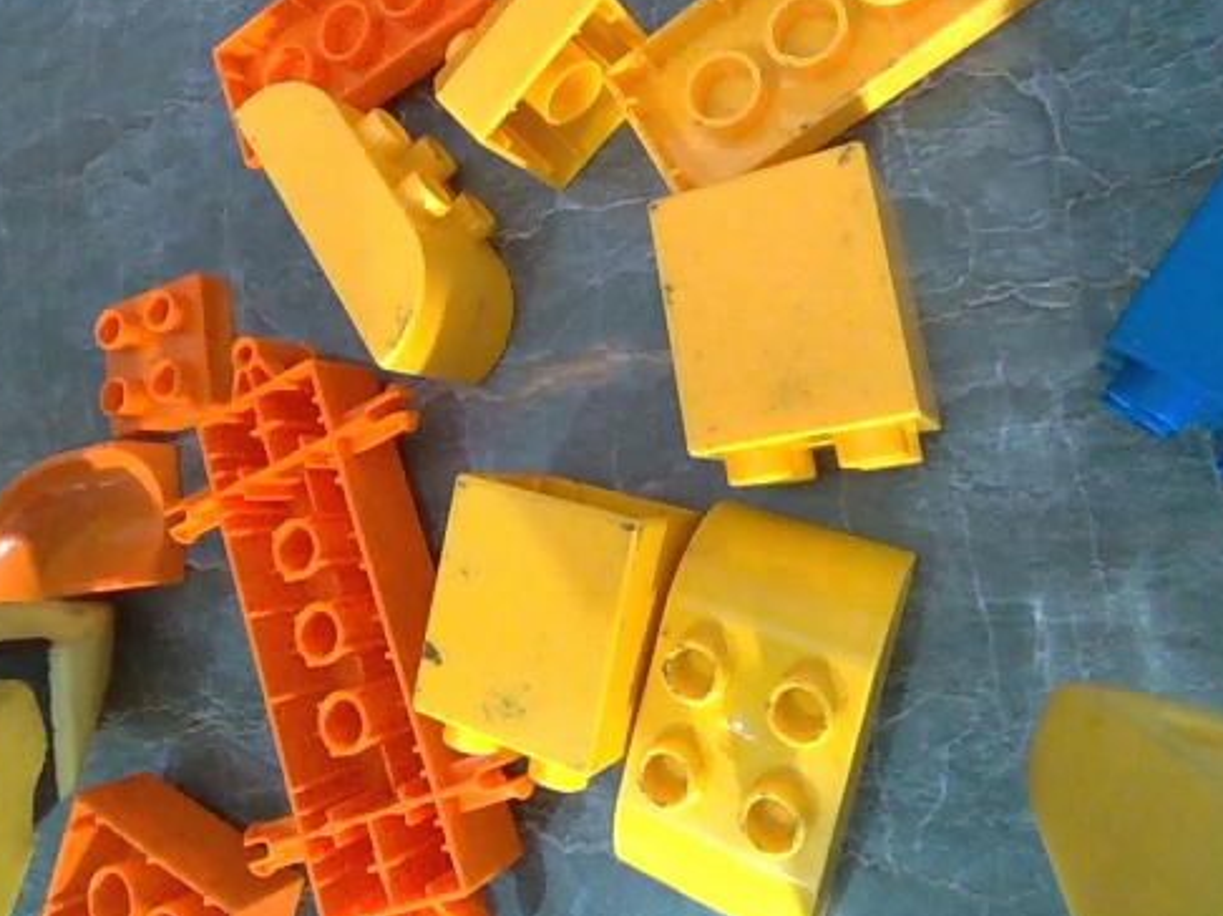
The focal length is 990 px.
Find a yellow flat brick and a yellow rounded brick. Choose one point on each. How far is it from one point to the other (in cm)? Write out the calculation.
Yellow flat brick: pixel (552, 625), depth ~ 14.6 cm
Yellow rounded brick: pixel (766, 723), depth ~ 14.1 cm
Difference across the image ~ 3.3 cm
Depth difference = 14.6 - 14.1 = 0.5 cm
Straight-line distance = sqrt(difference across the image**2 + depth difference**2) = sqrt(3.3**2 + 0.5**2) = 3.3 cm
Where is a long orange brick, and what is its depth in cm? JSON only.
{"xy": [338, 625], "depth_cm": 17.5}
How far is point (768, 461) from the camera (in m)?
0.138
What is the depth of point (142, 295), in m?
0.230
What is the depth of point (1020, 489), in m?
0.147
